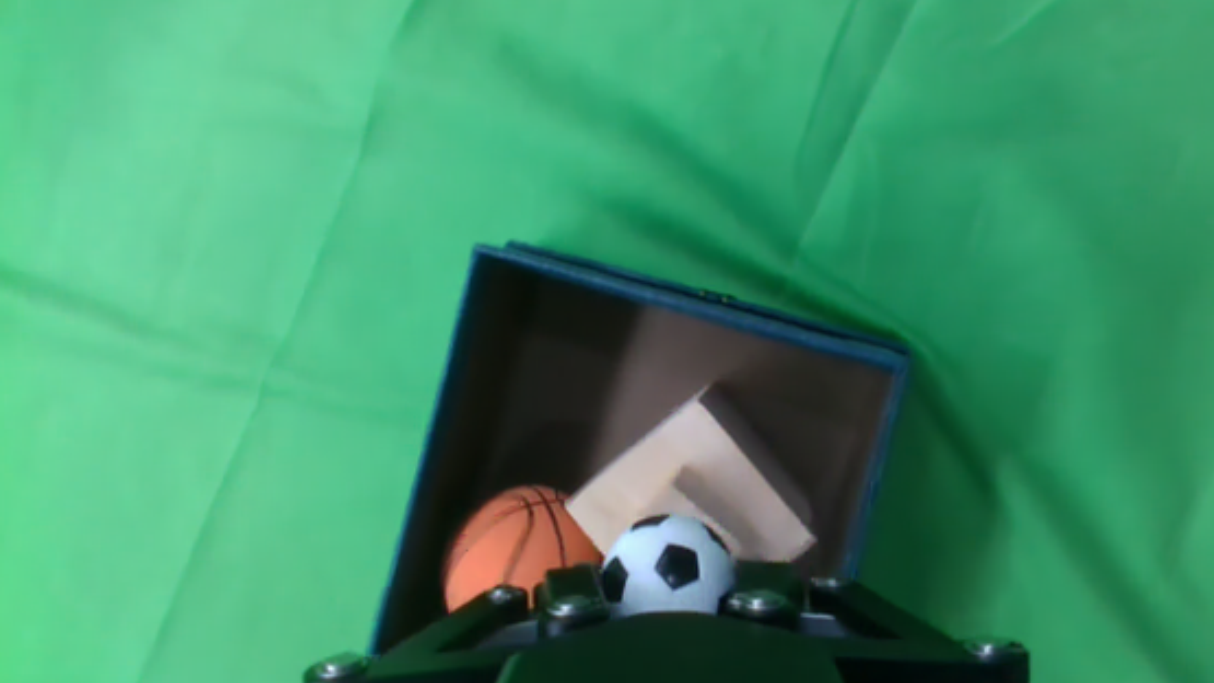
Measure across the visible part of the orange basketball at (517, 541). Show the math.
Physical size ≈ 4.7 cm
Opposite edges: (444, 574), (568, 519)
Size in the image = √((568 − 444)² + (574 − 519)²) = 136 px
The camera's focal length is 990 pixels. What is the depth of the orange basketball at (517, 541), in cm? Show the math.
Distance from the camera = focal length × physical size / size in the image = 990 × 4.7 / 136 = 34.2 cm
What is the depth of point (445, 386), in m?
0.32
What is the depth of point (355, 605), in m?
0.41
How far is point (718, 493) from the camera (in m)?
0.32
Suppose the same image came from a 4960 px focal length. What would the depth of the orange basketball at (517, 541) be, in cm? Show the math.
Distance from the camera = focal length × physical size / size in the image = 4960 × 4.7 / 136 = 171.4 cm
